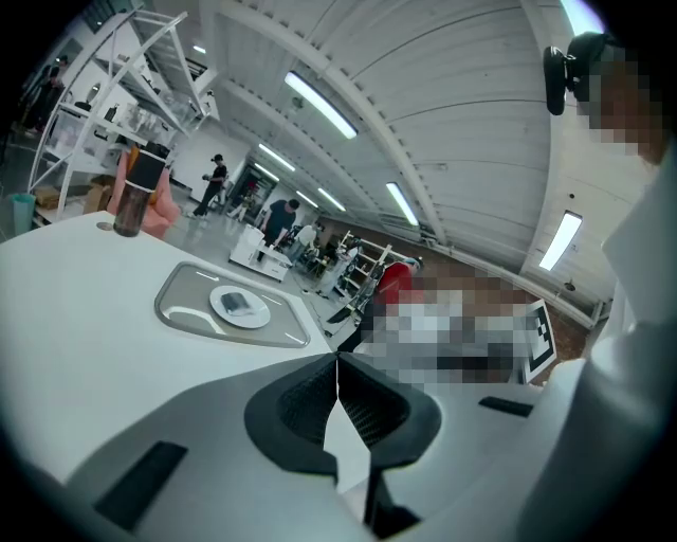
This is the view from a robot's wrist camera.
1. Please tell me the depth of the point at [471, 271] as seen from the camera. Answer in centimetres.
289 centimeters
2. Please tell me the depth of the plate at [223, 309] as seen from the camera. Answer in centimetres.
31 centimeters
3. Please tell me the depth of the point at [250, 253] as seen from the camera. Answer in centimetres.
236 centimeters
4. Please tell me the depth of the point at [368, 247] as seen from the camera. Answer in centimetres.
468 centimeters
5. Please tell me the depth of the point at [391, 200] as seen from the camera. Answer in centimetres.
368 centimeters
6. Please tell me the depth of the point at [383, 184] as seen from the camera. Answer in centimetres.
327 centimeters
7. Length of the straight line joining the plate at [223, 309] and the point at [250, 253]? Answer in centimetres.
237 centimeters
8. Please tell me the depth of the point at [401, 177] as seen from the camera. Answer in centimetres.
266 centimeters
